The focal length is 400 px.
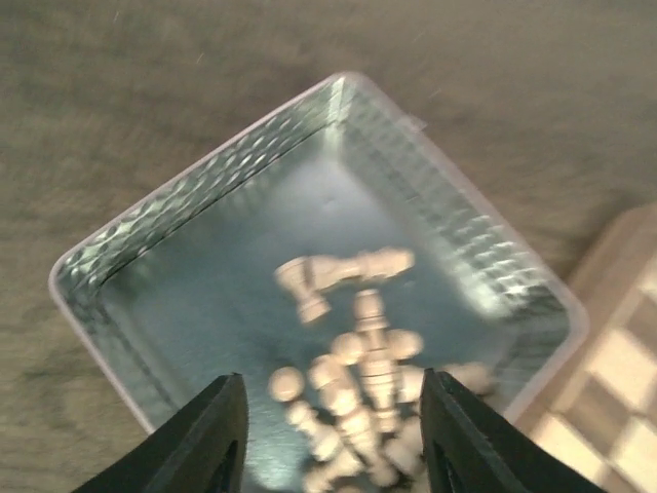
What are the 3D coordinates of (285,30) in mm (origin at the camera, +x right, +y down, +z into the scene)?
(-31, -147, 268)

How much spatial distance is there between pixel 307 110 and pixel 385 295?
10.7cm

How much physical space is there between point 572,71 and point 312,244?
0.231 m

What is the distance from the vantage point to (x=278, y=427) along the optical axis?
0.648 ft

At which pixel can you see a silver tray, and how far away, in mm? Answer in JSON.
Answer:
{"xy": [206, 298], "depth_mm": 212}

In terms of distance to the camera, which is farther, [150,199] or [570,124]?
[570,124]

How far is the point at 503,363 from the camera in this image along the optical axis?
0.706ft

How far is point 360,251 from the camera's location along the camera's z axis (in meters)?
0.228

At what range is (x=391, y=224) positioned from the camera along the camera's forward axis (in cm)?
23.5

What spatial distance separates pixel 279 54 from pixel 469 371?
0.224 metres

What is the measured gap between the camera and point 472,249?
0.729ft

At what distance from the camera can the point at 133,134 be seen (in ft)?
0.771

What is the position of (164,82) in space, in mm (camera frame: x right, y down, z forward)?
(-104, -103, 247)

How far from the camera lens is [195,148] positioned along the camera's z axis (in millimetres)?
237

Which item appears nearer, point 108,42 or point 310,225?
point 310,225

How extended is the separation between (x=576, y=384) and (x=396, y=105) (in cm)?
19.1

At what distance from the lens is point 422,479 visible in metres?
0.179

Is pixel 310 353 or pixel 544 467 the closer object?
pixel 544 467
